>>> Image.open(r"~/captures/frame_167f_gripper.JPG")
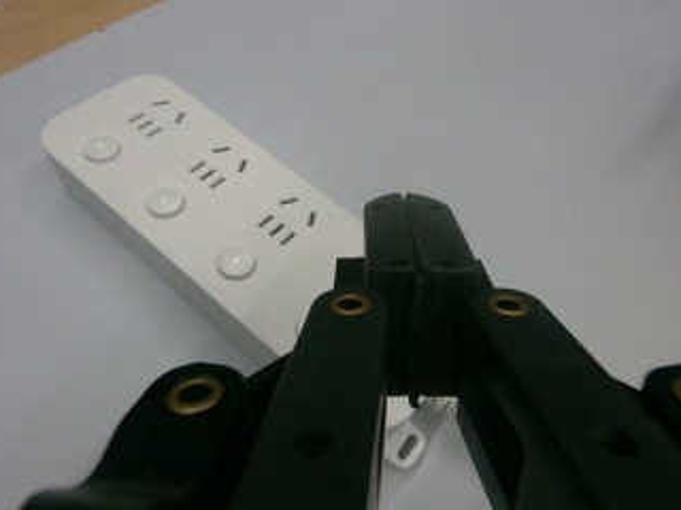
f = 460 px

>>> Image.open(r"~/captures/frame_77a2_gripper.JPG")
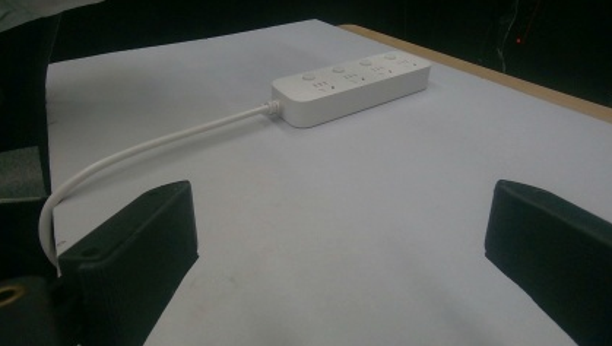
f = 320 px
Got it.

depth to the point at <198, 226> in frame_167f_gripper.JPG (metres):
0.195
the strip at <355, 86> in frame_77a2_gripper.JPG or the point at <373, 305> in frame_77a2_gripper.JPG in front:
point at <373, 305> in frame_77a2_gripper.JPG
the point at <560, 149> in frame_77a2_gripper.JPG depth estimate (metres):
0.298
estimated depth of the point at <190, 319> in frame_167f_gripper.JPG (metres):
0.204
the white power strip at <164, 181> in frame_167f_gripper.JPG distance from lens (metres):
0.205
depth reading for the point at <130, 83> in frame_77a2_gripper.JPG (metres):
0.425
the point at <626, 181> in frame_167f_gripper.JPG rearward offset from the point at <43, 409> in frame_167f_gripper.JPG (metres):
0.089
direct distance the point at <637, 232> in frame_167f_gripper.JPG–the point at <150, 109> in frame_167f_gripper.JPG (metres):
0.267
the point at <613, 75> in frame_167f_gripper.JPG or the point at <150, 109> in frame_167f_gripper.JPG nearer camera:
point at <150, 109> in frame_167f_gripper.JPG
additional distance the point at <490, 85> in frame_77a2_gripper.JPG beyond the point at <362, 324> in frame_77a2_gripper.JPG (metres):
0.246
